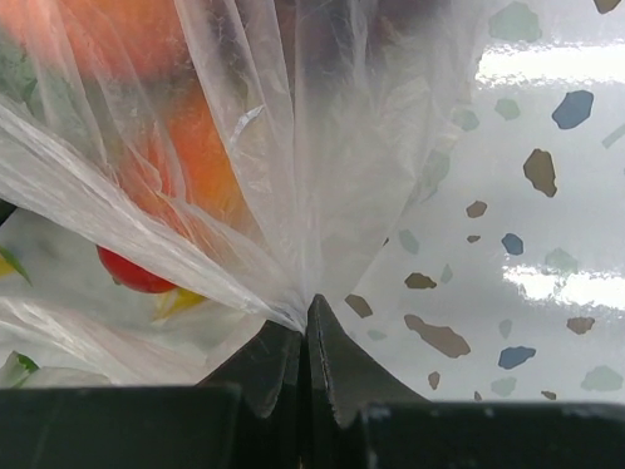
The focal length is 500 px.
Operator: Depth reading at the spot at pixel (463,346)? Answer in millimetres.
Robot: 218 mm, roughly.
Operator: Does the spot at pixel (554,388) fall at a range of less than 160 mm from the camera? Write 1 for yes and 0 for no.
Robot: 0
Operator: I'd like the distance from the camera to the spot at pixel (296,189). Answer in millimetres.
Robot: It's 192 mm away.
